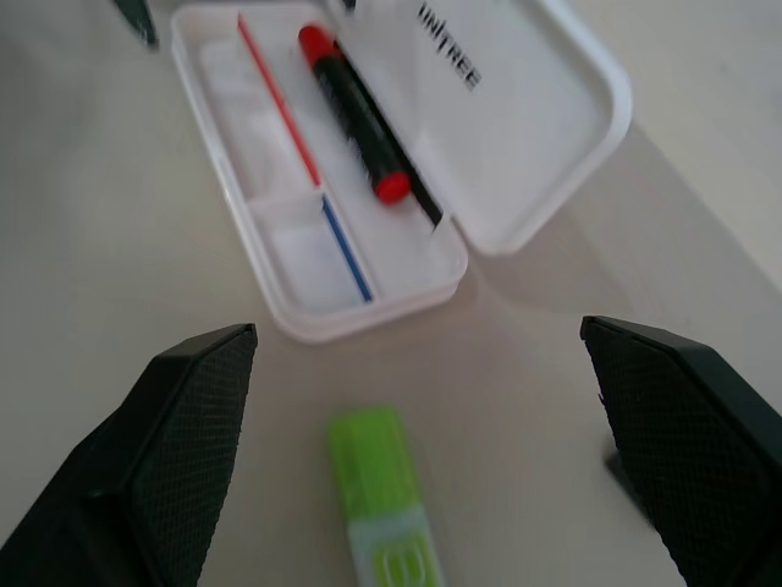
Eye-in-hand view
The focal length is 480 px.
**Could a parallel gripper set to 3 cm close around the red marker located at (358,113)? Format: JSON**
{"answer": true}

